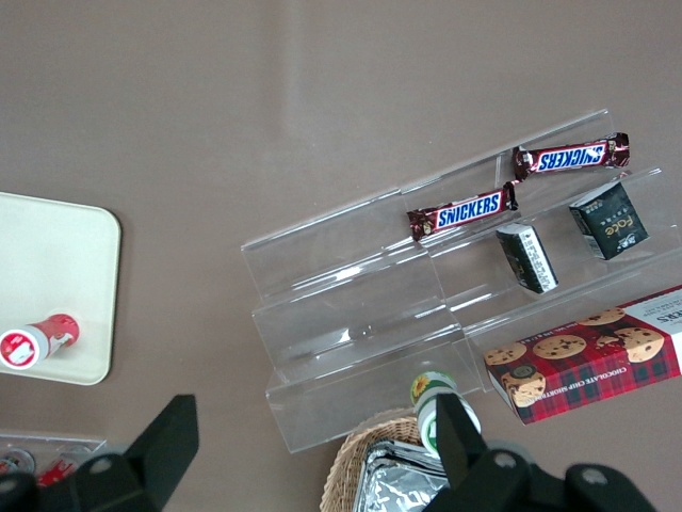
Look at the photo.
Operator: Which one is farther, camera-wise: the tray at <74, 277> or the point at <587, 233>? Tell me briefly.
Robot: I'd go with the tray at <74, 277>.
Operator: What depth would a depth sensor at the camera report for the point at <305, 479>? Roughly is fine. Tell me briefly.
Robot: Around 25 inches.
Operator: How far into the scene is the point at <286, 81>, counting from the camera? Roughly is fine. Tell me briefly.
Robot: Roughly 22 inches.
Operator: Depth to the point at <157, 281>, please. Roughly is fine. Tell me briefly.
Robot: About 23 inches from the camera.
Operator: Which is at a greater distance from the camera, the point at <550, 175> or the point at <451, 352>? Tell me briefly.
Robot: I think the point at <550, 175>.
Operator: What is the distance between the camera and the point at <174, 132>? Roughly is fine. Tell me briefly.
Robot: Roughly 22 inches.
